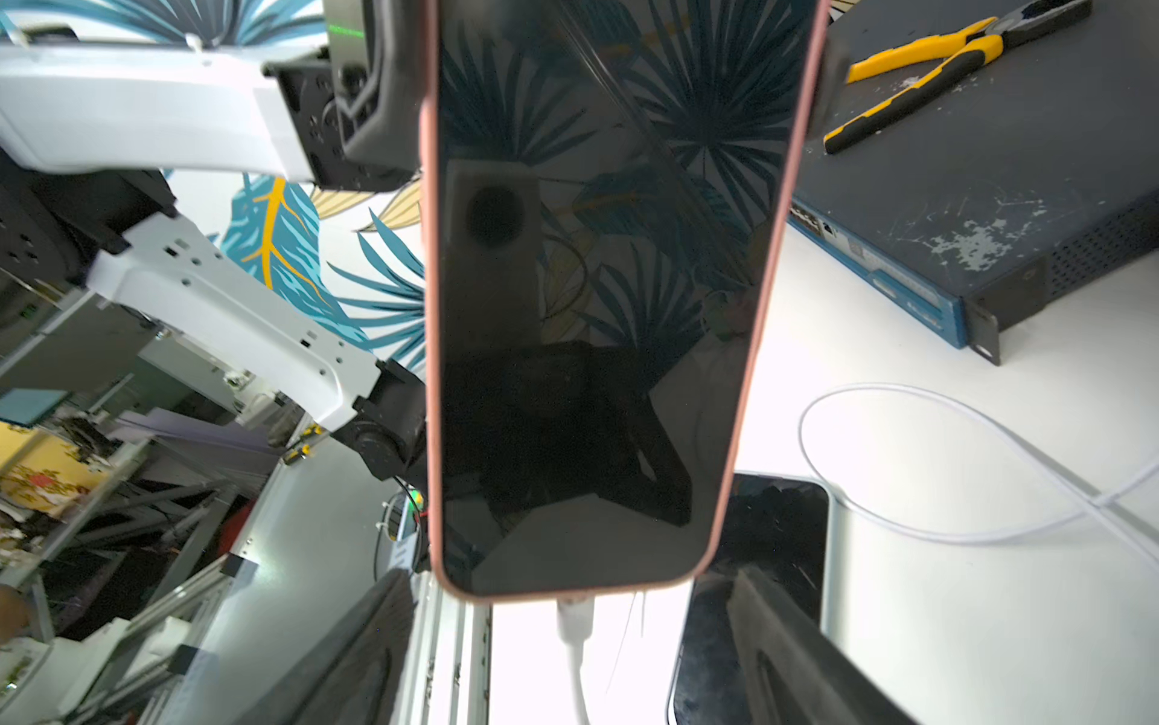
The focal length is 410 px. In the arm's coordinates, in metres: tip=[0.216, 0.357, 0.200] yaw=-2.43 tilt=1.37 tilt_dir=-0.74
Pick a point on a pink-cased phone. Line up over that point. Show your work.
Pink-cased phone: pixel (815, 26)
Going straight down, the gripper lands at: (574, 591)
Gap right in the picture ~ 0.088 m
Gap up in the picture ~ 0.053 m
Picture right, in the arm's axes = (cos(yaw), sin(yaw)) = (cos(-2.43), sin(-2.43)) = (-0.757, -0.653)
Picture up, in the arm's axes = (-sin(yaw), cos(yaw)) = (0.653, -0.757)
Move = gap right * picture right + gap up * picture up = 0.088 * (-0.757, -0.653) + 0.053 * (0.653, -0.757) = (-0.032, -0.098) m
Goal = tip + move = (0.216, 0.357) + (-0.032, -0.098) = (0.184, 0.259) m
Distance to move = sqrt((-0.032)**2 + (-0.098)**2) = 0.103 m
Already lined up (within 0.02 m)? 0.103 >= 0.02, so no
